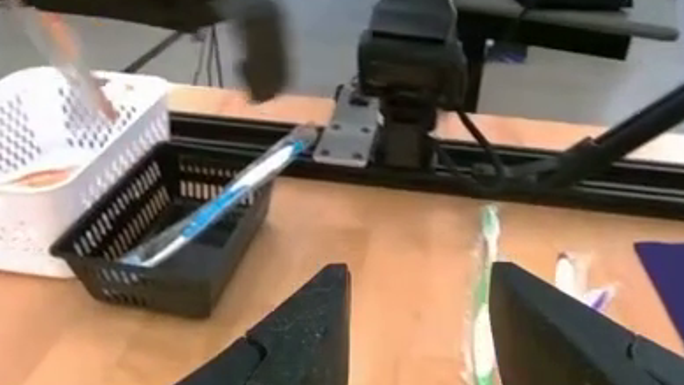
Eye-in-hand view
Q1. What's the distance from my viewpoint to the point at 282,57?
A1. Approximately 23.6 cm.

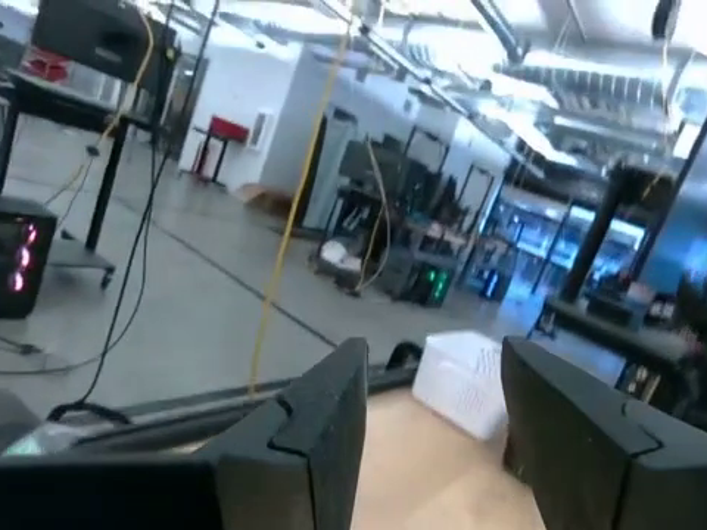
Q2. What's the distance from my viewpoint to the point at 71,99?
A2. Approximately 242.7 cm.

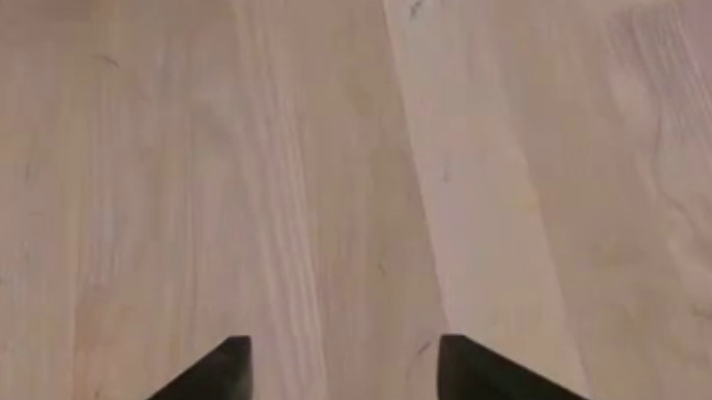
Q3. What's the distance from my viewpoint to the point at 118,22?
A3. Approximately 29.7 cm.

